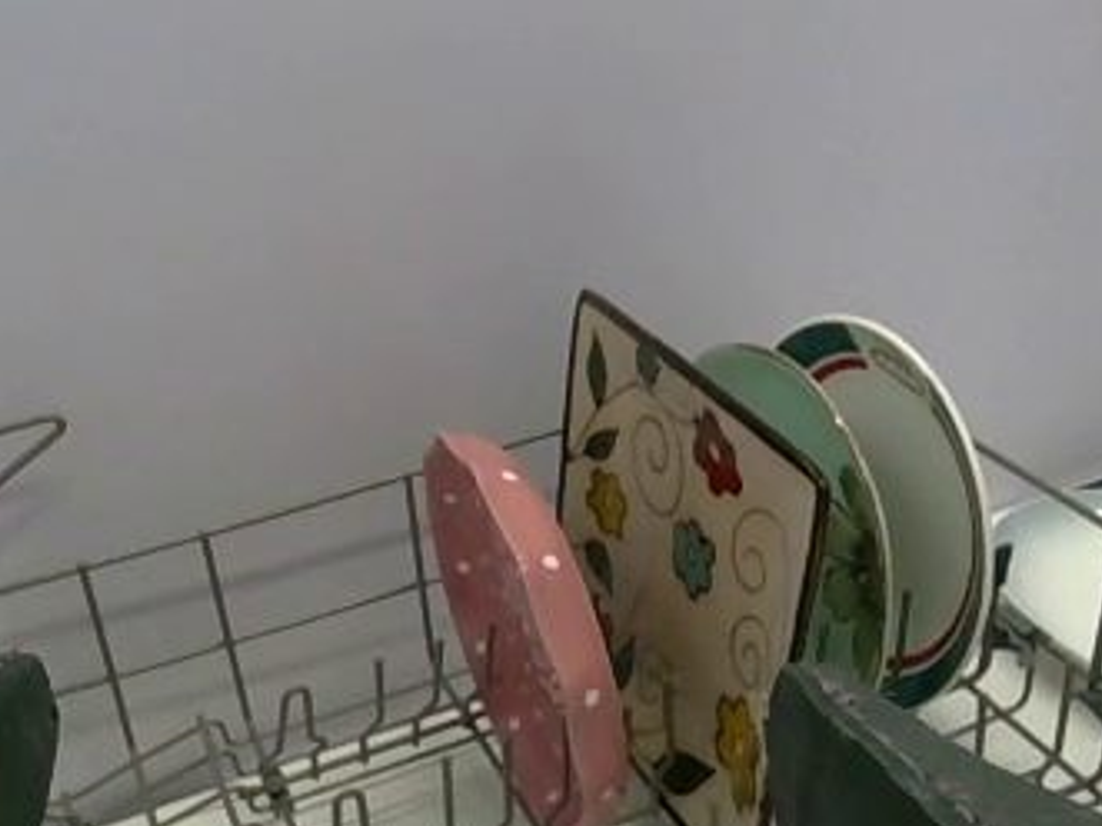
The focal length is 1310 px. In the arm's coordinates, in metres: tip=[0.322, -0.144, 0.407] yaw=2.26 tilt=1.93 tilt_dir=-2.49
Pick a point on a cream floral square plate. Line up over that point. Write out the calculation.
Cream floral square plate: pixel (687, 504)
Where the gripper would land: below the picture
Offset right in the picture ≈ 0.085 m
Offset up in the picture ≈ 0.380 m
Picture right, in the arm's axes = (cos(yaw), sin(yaw)) = (cos(2.26), sin(2.26)) = (-0.636, 0.772)
Picture up, in the arm's axes = (-sin(yaw), cos(yaw)) = (-0.772, -0.636)
Move = offset right × picture right + offset up × picture up = 0.085 × (-0.636, 0.772) + 0.380 × (-0.772, -0.636) = (-0.347, -0.176) m
Target = tip + move = (0.322, -0.144) + (-0.347, -0.176) = (-0.025, -0.320) m
Length of the move = √((-0.347)² + (-0.176)²) = 0.389 m
Lined up to begin with (within 0.02 m)? 0.389 ≥ 0.02, so no
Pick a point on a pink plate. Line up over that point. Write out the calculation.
Pink plate: pixel (524, 614)
Where the gripper would land: below the picture
Offset right in the picture ≈ 0.011 m
Offset up in the picture ≈ 0.316 m
Picture right, in the arm's axes = (cos(yaw), sin(yaw)) = (cos(2.26), sin(2.26)) = (-0.636, 0.772)
Picture up, in the arm's axes = (-sin(yaw), cos(yaw)) = (-0.772, -0.636)
Move = offset right × picture right + offset up × picture up = 0.011 × (-0.636, 0.772) + 0.316 × (-0.772, -0.636) = (-0.251, -0.192) m
Target = tip + move = (0.322, -0.144) + (-0.251, -0.192) = (0.071, -0.336) m
Length of the move = √((-0.251)² + (-0.192)²) = 0.316 m
Lined up to begin with (within 0.02 m)? 0.316 ≥ 0.02, so no
